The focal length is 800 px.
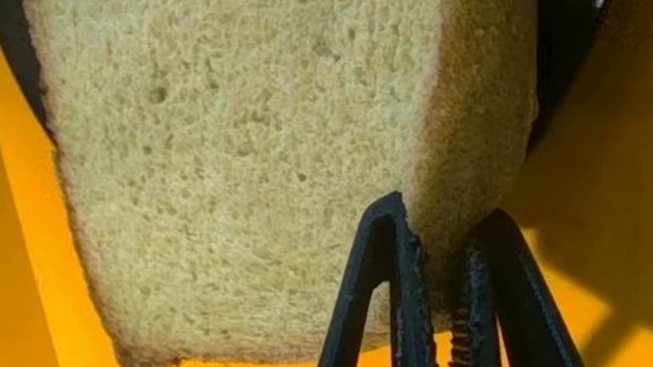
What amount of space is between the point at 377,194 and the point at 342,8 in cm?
2.9

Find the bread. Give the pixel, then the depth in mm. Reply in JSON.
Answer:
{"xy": [257, 84], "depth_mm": 143}

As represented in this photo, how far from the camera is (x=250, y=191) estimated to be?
148 millimetres

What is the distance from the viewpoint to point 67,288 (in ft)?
0.983

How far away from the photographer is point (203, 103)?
15.4 centimetres

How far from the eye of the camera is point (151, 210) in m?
0.170

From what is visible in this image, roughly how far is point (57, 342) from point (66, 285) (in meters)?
0.030

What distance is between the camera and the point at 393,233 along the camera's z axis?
11.4 centimetres

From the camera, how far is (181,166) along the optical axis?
0.529ft

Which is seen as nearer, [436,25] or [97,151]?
[436,25]

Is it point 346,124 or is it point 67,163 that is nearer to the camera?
point 346,124

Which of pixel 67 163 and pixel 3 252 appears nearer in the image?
pixel 67 163

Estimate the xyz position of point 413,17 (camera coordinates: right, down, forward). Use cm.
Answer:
(1.3, -2.4, 11.6)

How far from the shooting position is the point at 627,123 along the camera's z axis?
0.130 m

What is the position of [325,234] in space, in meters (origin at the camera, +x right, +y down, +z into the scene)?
(0.000, 0.009, 0.136)

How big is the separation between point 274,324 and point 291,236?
0.061ft

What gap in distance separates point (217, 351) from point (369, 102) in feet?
0.221

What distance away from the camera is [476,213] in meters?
0.118
